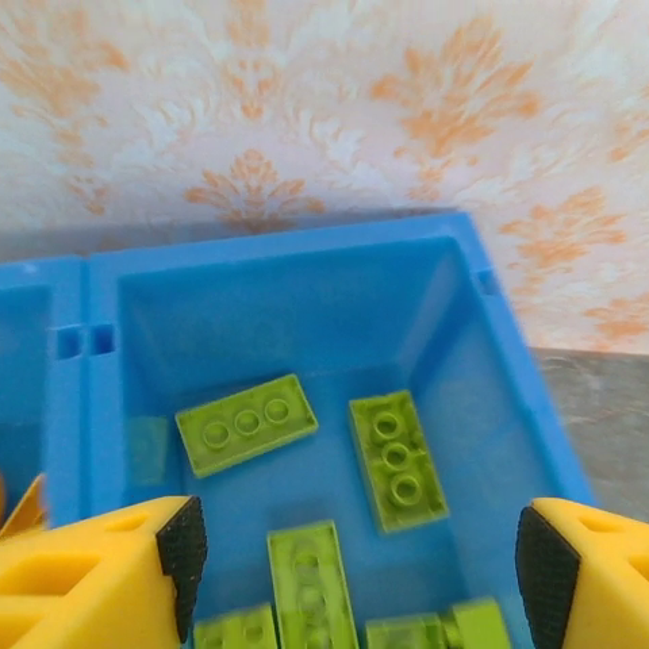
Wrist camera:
[request] If something is placed just left of the lime green lego @ (227, 431) in the picture, is it on the side of the lime green lego @ (227, 431) that faces the lime green brick @ (473, 625)?
[reply] no
[request] If someone accidentally deleted half the image and the lime green brick @ (473, 625) vanished, which half went, left or right?
[reply] right
[request] The lime green lego @ (227, 431) lands on which side, left or right, if the image is flipped top-to-bottom?
[reply] left
